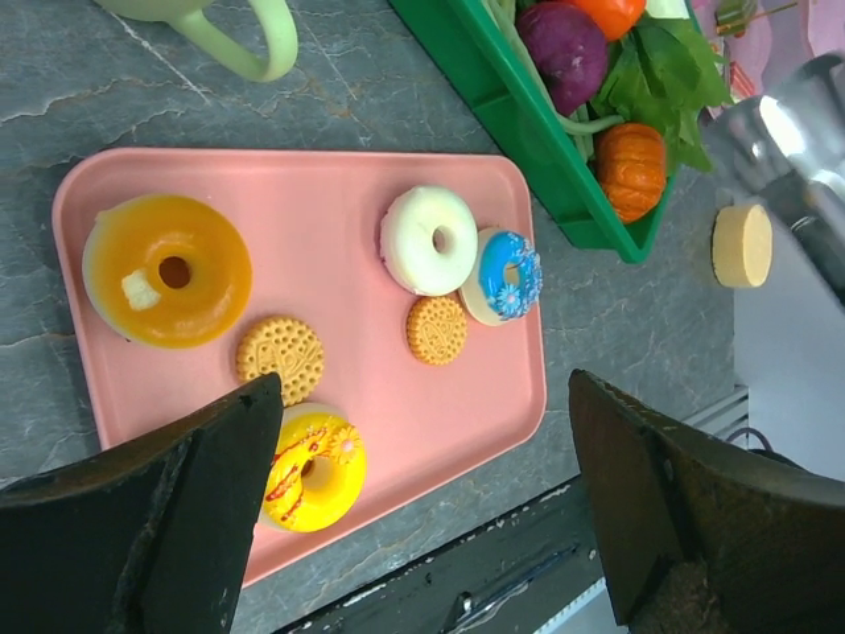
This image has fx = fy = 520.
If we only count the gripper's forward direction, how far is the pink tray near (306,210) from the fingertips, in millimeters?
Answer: About 154 mm.
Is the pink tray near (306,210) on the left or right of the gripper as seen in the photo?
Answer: Left.
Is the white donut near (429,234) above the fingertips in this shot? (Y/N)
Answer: Y.
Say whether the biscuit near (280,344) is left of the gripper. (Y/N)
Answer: Y.
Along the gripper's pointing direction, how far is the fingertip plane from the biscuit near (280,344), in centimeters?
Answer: About 8.5 cm.
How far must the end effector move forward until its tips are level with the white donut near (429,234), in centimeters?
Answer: About 15.8 cm.
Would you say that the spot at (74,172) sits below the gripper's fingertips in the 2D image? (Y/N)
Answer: N.
